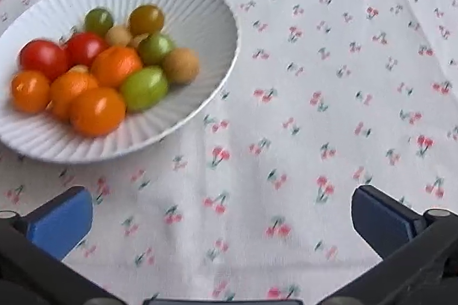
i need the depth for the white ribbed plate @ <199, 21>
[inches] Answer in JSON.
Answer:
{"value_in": 13.2}
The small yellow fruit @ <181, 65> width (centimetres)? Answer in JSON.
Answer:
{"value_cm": 2.6}
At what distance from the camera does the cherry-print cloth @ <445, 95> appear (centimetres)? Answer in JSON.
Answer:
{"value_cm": 30.6}
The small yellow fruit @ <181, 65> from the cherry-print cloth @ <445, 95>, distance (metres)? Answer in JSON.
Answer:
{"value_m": 0.218}
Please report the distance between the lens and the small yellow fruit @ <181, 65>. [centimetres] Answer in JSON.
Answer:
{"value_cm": 28.3}
